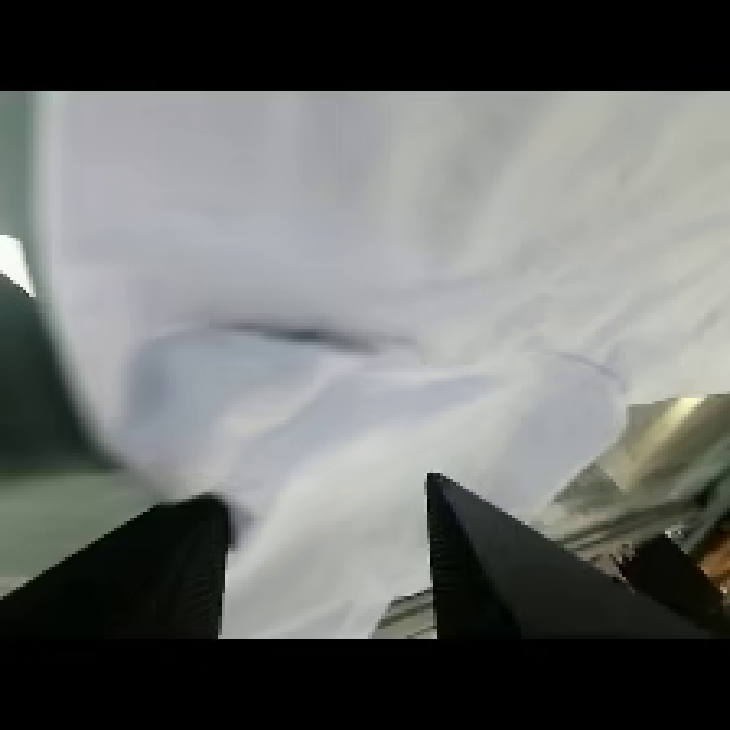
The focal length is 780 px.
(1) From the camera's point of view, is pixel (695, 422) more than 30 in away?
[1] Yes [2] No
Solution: [2] No
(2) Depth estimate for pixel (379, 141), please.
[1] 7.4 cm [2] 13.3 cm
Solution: [2] 13.3 cm
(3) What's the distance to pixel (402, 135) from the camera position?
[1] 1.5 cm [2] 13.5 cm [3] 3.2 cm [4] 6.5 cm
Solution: [2] 13.5 cm
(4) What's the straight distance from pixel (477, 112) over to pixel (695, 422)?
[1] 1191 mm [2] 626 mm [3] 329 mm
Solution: [3] 329 mm
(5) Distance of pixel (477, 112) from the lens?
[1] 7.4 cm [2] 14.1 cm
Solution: [2] 14.1 cm
